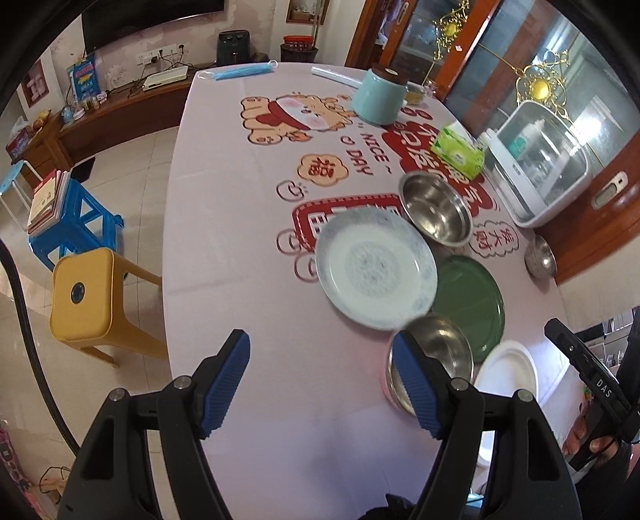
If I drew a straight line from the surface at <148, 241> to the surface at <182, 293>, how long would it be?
That's roughly 1058 mm.
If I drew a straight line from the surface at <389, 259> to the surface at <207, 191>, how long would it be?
That's roughly 301 mm.
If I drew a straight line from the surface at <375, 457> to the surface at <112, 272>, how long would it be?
That's roughly 785 mm.
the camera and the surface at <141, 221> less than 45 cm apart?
no
